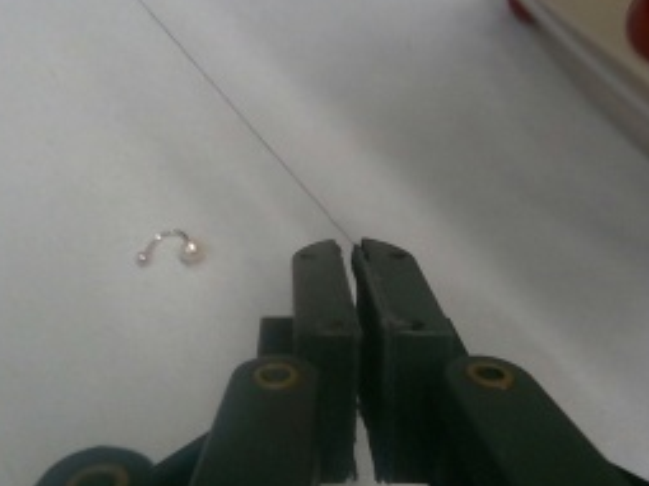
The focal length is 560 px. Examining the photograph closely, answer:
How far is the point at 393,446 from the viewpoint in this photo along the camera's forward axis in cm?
7.7

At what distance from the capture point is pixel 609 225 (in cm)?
14.3

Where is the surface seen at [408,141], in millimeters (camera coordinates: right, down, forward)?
(23, -28, 153)

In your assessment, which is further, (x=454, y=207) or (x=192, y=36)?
(x=192, y=36)

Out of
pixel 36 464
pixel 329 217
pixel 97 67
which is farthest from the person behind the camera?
pixel 97 67

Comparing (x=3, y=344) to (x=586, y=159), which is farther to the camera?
(x=586, y=159)

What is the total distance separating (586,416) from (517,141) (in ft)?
0.238

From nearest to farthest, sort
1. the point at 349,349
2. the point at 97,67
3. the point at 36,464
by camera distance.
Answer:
1. the point at 349,349
2. the point at 36,464
3. the point at 97,67

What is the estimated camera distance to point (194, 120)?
0.154 metres

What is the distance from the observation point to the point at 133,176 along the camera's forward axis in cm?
14.7

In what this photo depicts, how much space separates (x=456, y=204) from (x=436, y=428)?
0.259ft

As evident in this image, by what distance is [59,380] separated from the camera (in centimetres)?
12.3

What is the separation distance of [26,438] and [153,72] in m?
0.105

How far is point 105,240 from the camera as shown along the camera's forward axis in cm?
13.9

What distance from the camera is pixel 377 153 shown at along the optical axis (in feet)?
0.494

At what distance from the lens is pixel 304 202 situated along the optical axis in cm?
14.4

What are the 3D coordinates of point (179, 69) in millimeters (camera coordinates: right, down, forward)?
(-43, -51, 163)

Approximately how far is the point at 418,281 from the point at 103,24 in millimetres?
138

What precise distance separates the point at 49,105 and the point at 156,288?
6.8 cm

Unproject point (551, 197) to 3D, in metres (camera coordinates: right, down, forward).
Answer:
(0.058, -0.012, 0.146)

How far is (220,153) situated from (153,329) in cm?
5.1

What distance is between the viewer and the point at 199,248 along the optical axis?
0.452ft

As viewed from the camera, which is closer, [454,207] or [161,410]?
[161,410]
